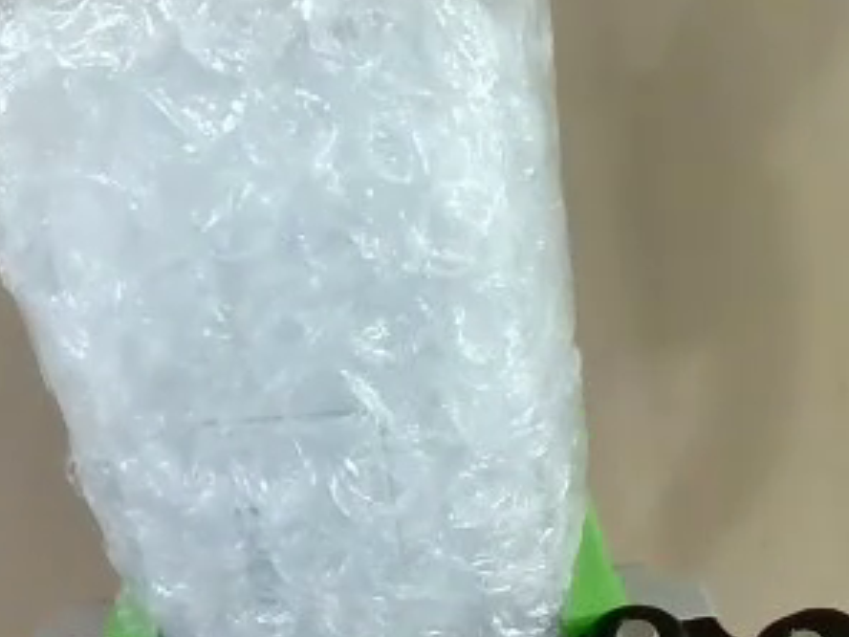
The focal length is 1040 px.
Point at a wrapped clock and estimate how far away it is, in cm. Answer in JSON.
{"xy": [265, 265], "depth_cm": 10.5}
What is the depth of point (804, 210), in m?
0.187
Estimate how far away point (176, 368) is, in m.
0.108
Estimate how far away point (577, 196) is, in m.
0.184
